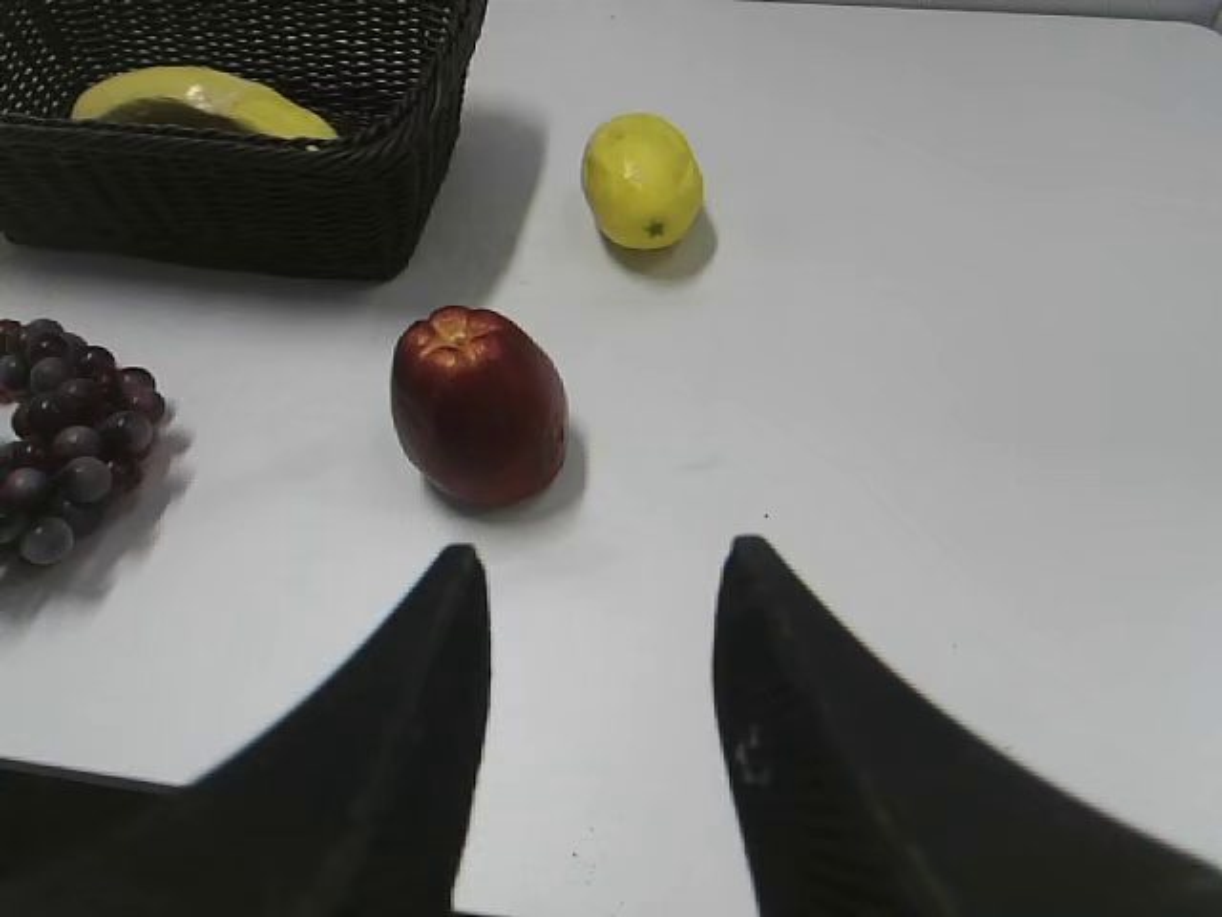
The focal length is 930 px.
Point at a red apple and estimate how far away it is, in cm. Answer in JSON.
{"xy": [480, 405], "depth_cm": 36.0}
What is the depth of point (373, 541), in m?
0.411
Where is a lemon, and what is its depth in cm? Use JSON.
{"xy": [644, 182], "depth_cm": 46.8}
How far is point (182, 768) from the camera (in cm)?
36.1
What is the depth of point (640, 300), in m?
0.486
